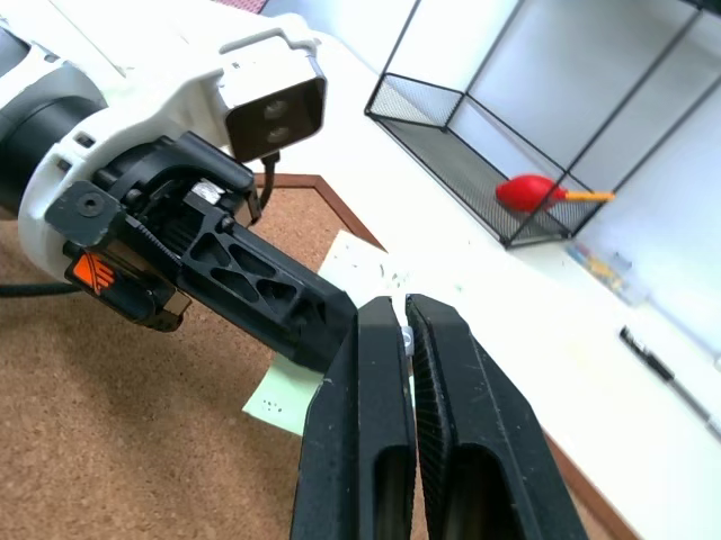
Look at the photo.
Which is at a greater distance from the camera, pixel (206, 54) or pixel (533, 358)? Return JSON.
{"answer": "pixel (533, 358)"}
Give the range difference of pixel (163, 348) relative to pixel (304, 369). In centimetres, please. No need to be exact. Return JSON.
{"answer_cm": 7}
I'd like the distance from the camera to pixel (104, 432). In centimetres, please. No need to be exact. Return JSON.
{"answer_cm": 17}
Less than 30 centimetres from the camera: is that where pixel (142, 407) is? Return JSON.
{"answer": true}
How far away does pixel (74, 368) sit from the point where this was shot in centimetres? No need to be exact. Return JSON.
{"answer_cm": 18}
